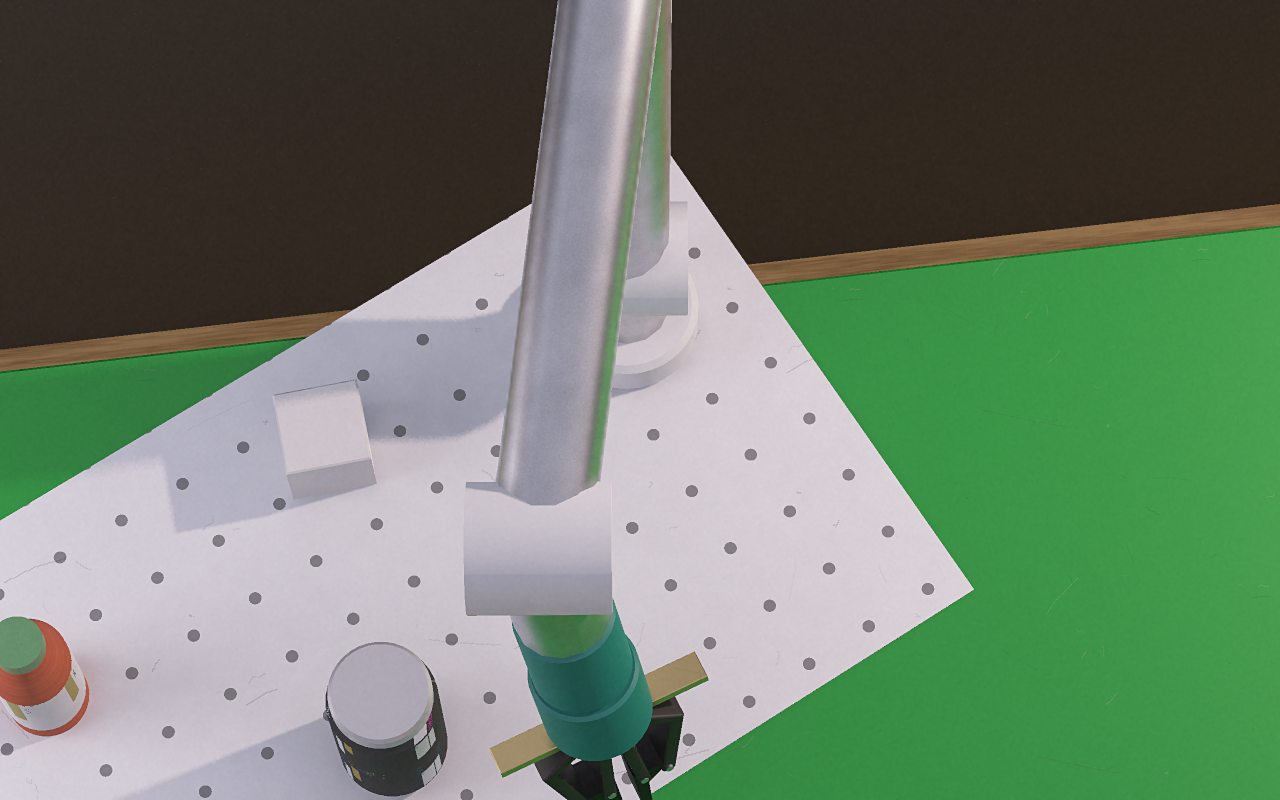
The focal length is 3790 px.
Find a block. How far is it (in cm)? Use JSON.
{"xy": [324, 439], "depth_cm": 221.7}
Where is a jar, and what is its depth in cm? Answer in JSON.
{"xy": [386, 719], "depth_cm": 208.5}
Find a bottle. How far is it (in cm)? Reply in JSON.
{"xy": [40, 677], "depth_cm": 212.2}
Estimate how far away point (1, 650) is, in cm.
210.3
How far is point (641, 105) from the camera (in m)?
1.846
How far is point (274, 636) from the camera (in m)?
2.231
